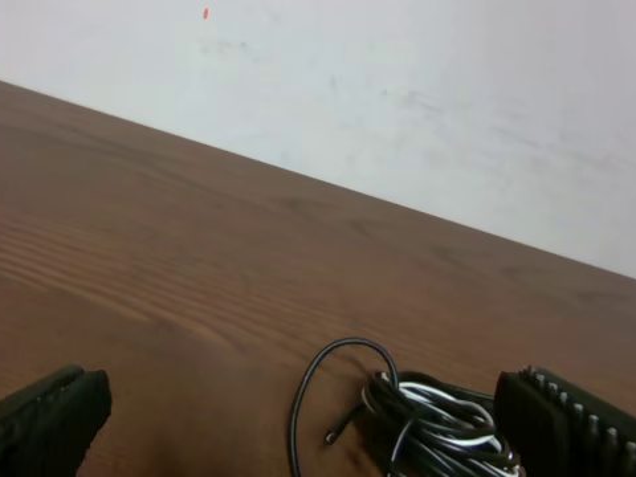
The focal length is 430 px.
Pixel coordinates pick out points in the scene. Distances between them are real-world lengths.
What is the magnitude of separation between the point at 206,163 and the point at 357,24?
257 millimetres

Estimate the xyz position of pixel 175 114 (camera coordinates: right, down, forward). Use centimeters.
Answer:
(-20.1, -17.5, 60.0)

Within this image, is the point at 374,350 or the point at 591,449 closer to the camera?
the point at 591,449

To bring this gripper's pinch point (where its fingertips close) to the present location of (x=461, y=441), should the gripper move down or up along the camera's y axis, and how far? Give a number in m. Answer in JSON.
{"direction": "down", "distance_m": 0.075}

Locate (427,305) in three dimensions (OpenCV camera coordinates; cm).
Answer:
(11.0, 6.7, 43.8)

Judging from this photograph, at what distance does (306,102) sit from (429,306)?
0.313 meters

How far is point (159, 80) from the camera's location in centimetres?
57.9

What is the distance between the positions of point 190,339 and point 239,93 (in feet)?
1.247

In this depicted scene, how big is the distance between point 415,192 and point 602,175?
9.64 inches

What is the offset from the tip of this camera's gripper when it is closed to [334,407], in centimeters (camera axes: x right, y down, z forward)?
(1.5, 8.4, 20.5)

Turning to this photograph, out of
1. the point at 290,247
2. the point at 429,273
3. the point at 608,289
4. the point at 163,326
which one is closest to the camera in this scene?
the point at 163,326

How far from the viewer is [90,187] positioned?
43.6 cm

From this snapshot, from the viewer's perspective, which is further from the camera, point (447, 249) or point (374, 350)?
point (447, 249)

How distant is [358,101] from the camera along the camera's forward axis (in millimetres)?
568

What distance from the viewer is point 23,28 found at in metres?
0.559

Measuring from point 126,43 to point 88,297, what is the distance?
398mm

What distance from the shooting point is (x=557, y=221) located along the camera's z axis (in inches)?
24.48

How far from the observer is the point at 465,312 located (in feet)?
1.473

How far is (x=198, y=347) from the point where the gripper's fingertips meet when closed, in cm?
23.2

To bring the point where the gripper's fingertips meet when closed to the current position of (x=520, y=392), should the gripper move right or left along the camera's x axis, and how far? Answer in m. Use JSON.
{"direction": "right", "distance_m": 0.044}

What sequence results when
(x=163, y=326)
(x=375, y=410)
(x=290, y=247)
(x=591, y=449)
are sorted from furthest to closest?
(x=290, y=247) → (x=163, y=326) → (x=375, y=410) → (x=591, y=449)

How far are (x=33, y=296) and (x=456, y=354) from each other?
0.344 meters

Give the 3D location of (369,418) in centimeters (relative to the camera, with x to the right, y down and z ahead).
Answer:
(3.4, 12.1, 29.2)

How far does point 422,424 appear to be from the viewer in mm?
240

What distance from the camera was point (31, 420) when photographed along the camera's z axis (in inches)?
2.67

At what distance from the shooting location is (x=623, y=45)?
19.97 inches

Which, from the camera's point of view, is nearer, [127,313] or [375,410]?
[375,410]
